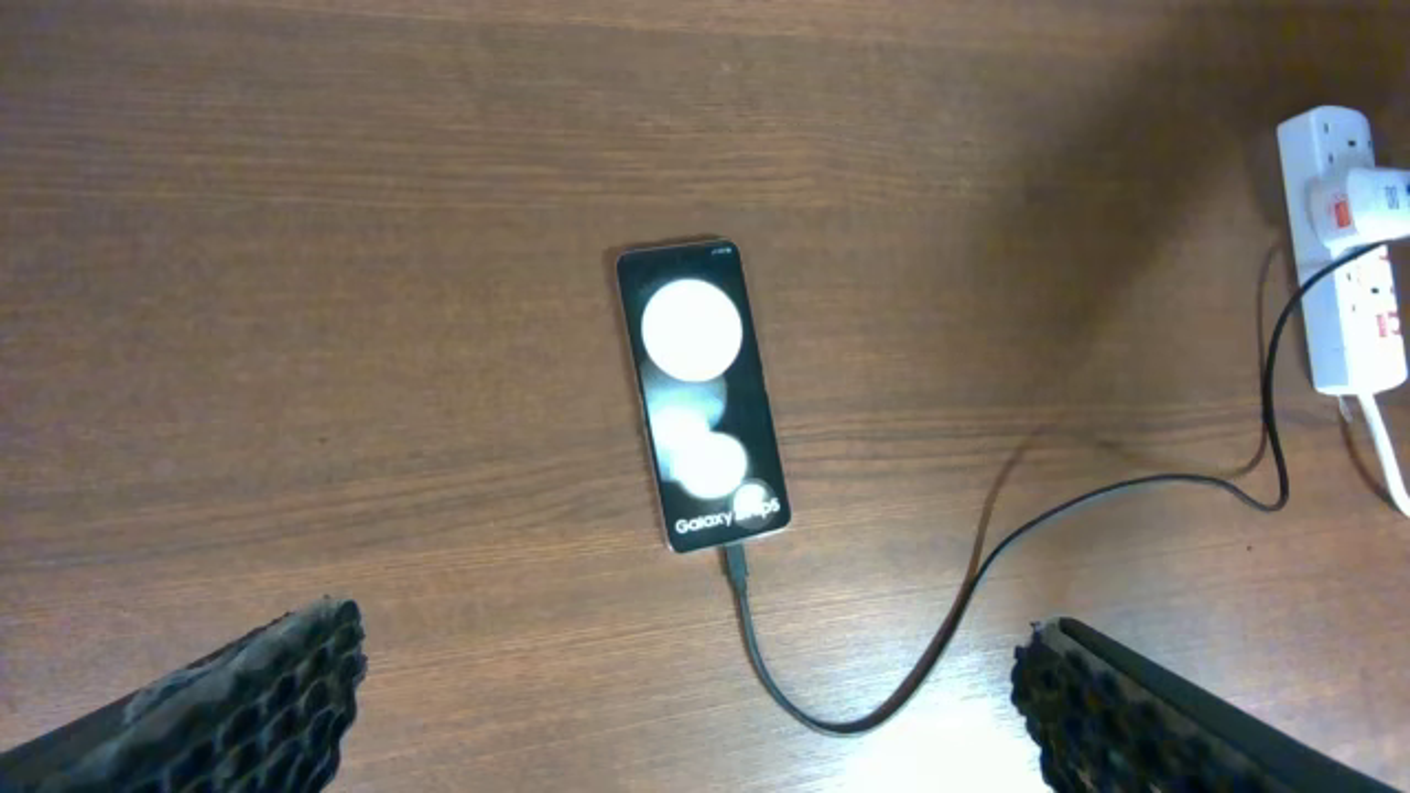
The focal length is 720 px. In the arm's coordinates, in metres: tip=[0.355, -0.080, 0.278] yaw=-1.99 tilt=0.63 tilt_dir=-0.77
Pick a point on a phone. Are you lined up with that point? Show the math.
Phone: pixel (712, 439)
Where the gripper would land if lowered vertically: (566, 532)
Error right in the image ≈ 0.077 m
Error up in the image ≈ 0.051 m
Image right, in the arm's axes = (cos(yaw), sin(yaw)) = (cos(-1.99), sin(-1.99)) = (-0.407, -0.913)
Image up, in the arm's axes = (-sin(yaw), cos(yaw)) = (0.913, -0.407)
Move = error right · image right + error up · image up = 0.077 · (-0.407, -0.913) + 0.051 · (0.913, -0.407) = (0.015, -0.091) m
Target = tip + move = (0.355, -0.080) + (0.015, -0.091) = (0.370, -0.171) m
Distance to move = √(0.015² + (-0.091)²) = 0.092 m
Lined up (within 0.02 m)? 0.092 ≥ 0.02, so no
